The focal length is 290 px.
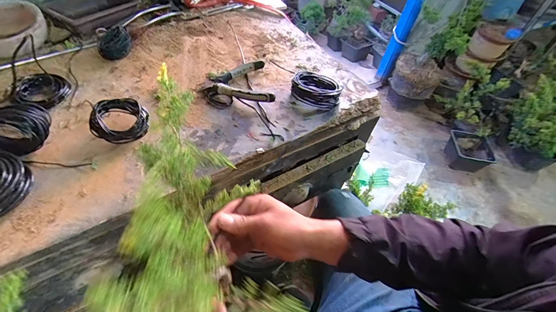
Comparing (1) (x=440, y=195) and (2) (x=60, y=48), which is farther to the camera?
(1) (x=440, y=195)

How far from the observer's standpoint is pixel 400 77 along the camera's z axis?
4.644 feet

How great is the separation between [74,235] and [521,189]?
1672 mm

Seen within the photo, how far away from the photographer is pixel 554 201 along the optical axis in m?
1.308

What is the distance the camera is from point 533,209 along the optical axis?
4.060 feet

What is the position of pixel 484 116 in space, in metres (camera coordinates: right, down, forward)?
(1.020, -0.196, 1.423)

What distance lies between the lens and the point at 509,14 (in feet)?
4.957

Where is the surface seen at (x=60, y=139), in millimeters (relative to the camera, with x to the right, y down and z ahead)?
(-335, -26, 444)

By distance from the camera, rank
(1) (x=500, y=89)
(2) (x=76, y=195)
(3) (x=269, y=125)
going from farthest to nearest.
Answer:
(1) (x=500, y=89) > (3) (x=269, y=125) > (2) (x=76, y=195)

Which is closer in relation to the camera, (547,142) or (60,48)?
(60,48)

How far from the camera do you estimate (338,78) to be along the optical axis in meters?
0.608

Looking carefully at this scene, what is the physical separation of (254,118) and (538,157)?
1.518 meters

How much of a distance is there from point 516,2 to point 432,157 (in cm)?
86.5

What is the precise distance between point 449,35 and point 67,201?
152.8cm

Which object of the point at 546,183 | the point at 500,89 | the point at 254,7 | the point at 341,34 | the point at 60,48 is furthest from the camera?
the point at 341,34

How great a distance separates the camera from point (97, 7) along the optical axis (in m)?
0.678

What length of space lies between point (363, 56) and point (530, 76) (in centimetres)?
91.2

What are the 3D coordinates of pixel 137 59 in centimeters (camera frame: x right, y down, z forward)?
(-28.6, -19.9, 59.0)

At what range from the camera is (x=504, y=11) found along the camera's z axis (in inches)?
57.36

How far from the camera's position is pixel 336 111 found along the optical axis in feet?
1.754

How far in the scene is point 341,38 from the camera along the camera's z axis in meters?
1.995

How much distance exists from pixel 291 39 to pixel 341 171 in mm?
337

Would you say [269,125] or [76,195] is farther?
[269,125]
